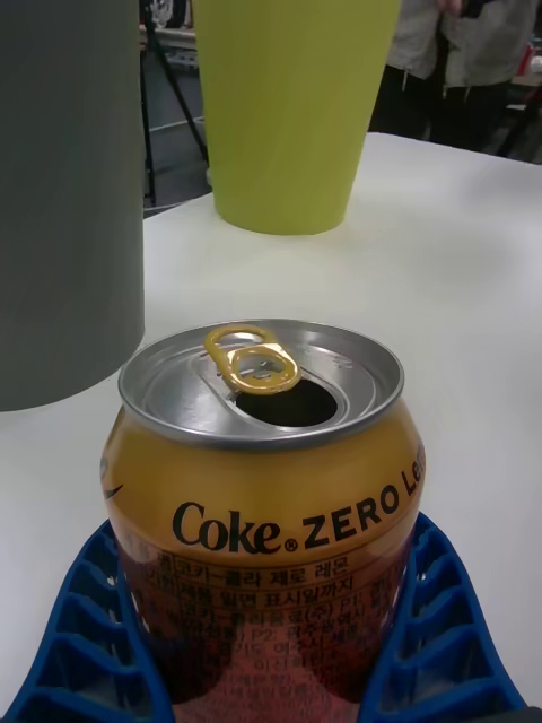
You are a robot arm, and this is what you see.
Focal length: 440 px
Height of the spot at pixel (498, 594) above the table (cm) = 0.0
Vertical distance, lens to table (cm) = 21.8
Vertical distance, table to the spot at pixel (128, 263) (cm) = 14.3
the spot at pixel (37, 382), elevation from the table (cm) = 10.2
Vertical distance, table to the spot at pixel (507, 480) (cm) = 0.0
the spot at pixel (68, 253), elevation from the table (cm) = 16.6
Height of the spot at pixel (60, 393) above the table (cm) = 8.8
